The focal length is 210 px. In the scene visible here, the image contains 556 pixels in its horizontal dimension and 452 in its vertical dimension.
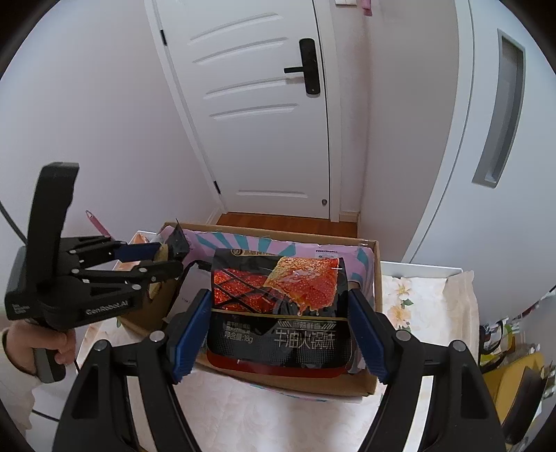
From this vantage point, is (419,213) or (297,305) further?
(419,213)

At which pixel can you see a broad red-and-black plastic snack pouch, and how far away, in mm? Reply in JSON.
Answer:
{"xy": [278, 313], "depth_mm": 107}

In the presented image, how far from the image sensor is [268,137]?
103.0cm

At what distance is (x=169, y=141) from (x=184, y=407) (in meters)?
1.172

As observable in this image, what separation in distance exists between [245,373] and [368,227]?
815mm

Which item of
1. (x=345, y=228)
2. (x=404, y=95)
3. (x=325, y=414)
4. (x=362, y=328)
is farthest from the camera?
(x=345, y=228)

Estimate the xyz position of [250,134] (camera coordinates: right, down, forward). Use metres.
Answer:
(-0.150, -0.549, 1.038)

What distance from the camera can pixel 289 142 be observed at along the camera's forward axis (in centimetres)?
102.6

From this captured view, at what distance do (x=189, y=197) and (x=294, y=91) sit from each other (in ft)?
2.830

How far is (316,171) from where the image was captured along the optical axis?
1.129 meters

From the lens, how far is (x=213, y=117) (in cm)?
98.7

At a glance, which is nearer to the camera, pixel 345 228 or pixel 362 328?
pixel 362 328

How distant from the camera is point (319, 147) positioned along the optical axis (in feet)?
3.295

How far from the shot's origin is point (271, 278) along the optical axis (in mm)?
118

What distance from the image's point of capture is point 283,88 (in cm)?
79.9

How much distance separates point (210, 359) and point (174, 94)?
126.8 cm

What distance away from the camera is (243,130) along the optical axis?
3.373 ft

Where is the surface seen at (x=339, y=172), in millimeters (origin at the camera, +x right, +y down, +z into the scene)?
(331, -354, 1091)
